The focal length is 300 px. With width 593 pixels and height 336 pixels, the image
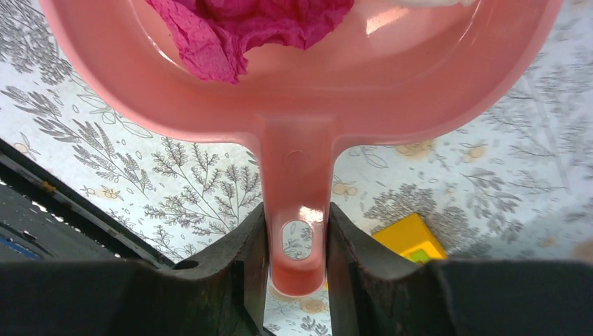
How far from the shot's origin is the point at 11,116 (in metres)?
0.20

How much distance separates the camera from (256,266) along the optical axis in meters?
0.09

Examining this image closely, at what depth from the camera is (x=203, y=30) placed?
0.11 metres

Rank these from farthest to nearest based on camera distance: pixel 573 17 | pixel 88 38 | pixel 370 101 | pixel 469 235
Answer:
pixel 469 235, pixel 573 17, pixel 370 101, pixel 88 38

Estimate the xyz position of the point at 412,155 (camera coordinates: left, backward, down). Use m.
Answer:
(-0.085, -0.227, -0.012)

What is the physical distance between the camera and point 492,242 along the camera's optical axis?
28.5 centimetres

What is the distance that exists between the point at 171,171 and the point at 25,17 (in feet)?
0.39

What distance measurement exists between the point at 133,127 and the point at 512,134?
0.27m

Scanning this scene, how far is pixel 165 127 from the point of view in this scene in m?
0.10

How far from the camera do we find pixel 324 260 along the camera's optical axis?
0.13m

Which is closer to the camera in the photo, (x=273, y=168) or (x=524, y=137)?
(x=273, y=168)

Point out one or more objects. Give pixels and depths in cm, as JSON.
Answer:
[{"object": "magenta paper scrap", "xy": [238, 28], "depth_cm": 11.4}, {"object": "pink dustpan", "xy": [301, 106], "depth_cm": 11.4}]

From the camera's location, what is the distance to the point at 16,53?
17.8cm

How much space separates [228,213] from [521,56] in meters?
0.22

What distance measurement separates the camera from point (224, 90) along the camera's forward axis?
124 mm

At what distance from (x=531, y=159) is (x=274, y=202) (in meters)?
0.22

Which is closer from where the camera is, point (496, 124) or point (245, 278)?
point (245, 278)

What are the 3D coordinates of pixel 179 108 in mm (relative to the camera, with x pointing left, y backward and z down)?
(44, -112, -23)
